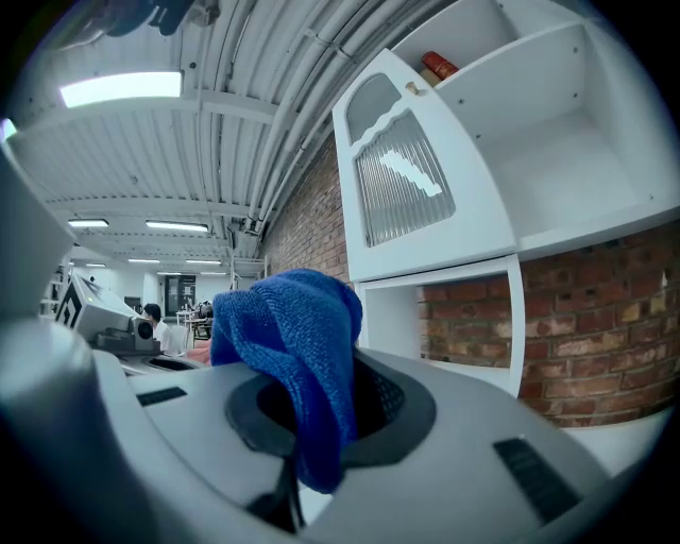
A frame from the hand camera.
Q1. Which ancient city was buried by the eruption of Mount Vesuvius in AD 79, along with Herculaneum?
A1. Pompeii

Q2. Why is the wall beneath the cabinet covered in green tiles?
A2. The wall beneath the cabinet is not covered in green tiles; it is made of reddish-brown brick.

Q3. Is the spot at pixel column 295, row 214 nearer the camera than the open cubby at column 459, row 316, or is it the reverse?
A3. The open cubby at column 459, row 316.

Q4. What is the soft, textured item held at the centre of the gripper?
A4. It is a bunched cloth that resembles a towel.

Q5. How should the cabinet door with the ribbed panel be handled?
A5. It should be swung gently by its small knob, without pressing on the ribbed panel.

Q6. Length of the straight line joining the open cubby at column 459, row 316 and the spot at pixel column 330, row 198?
A6. 1003 mm.

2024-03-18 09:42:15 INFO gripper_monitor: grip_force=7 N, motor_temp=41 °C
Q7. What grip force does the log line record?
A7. 7 N

Q8. How far away from the viewer does the cloth at column 300, row 357 sit?
A8. 64 mm.

